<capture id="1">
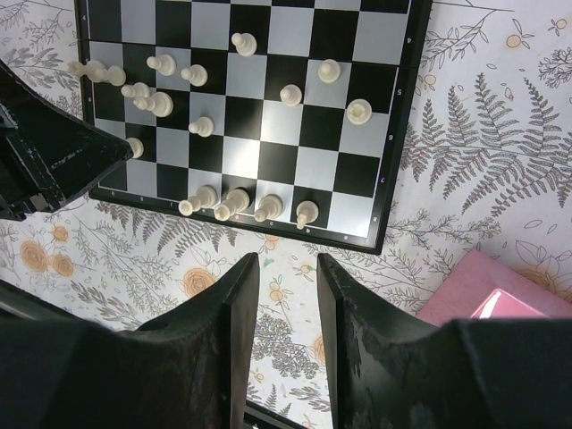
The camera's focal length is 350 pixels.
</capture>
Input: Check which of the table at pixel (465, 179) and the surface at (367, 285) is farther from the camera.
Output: The surface at (367, 285)
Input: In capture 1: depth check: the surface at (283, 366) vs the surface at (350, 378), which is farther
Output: The surface at (283, 366)
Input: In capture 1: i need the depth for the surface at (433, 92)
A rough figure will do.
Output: 10 inches
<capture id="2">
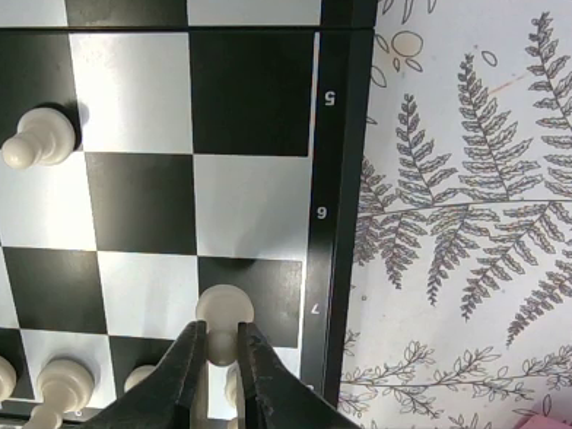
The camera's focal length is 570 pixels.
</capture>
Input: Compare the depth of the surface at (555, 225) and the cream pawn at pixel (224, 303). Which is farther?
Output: The surface at (555, 225)
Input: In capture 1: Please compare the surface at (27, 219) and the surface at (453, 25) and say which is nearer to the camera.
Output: The surface at (453, 25)
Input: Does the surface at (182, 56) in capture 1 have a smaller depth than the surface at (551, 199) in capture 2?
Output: No
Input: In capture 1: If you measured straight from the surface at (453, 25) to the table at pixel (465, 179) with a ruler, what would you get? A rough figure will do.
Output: 4 inches
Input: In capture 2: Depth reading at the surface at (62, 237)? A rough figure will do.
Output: 7 inches
